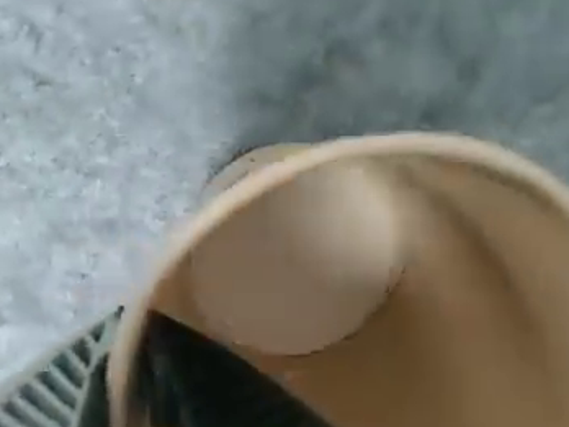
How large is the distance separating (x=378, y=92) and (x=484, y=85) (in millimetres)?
24

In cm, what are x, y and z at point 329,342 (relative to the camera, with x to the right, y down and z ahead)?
(1.1, 3.2, 18.4)

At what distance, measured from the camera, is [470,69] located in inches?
7.05

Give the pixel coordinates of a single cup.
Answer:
[386,339]

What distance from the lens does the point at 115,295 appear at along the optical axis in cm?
18.2

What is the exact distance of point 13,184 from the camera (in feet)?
0.56

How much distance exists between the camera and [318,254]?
0.18m

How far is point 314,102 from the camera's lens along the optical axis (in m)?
0.18

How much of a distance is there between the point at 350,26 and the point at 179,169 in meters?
0.05

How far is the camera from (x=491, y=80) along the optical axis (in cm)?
18.0

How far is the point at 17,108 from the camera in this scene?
0.17m

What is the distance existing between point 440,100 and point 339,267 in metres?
0.04

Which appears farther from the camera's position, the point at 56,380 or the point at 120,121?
the point at 120,121

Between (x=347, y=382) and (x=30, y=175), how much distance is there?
0.291ft

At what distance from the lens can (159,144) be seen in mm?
175

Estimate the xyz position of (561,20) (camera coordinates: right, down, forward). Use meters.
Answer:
(0.061, -0.043, 0.178)

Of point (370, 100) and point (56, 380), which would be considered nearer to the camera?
point (56, 380)
